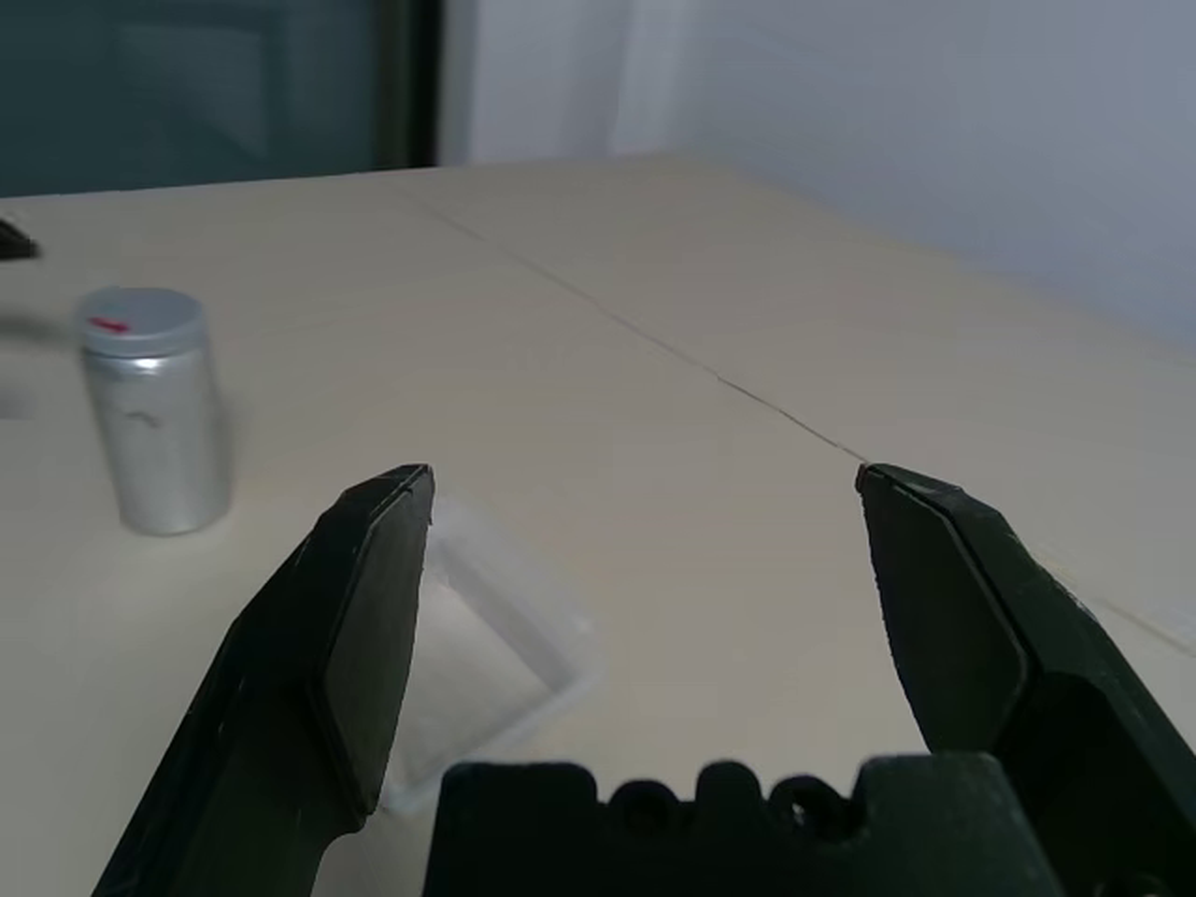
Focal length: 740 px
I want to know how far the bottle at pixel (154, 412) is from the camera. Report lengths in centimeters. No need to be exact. around 34 centimeters
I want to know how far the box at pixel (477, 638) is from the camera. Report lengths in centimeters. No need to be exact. around 36 centimeters
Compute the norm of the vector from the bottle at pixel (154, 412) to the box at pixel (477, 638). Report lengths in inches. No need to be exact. around 7 inches
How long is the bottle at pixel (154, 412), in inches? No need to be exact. around 5 inches
